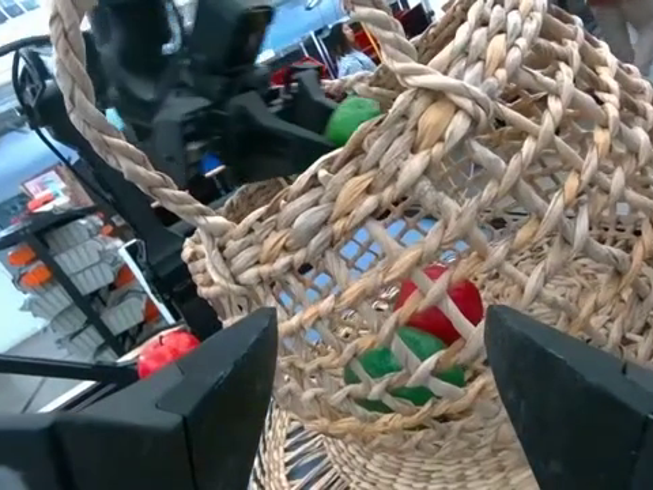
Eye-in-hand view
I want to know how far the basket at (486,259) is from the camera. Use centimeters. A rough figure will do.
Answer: 16 cm
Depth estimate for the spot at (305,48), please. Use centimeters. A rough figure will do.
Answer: 410 cm
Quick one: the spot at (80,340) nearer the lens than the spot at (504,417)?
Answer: No
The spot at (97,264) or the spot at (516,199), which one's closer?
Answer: The spot at (516,199)
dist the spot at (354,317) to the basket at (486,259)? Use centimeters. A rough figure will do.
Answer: 6 cm
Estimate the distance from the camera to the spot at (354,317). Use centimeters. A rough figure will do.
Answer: 18 cm
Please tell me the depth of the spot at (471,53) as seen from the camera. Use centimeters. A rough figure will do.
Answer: 16 cm
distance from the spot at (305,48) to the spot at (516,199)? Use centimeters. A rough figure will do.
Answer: 435 cm
